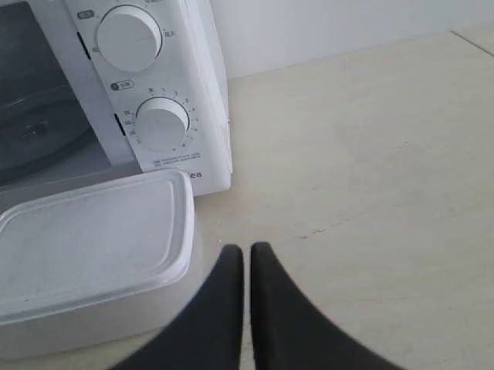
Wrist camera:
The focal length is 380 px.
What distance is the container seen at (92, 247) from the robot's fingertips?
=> approximately 0.228m
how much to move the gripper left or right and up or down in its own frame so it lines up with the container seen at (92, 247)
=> 0.121m left, 0.095m down
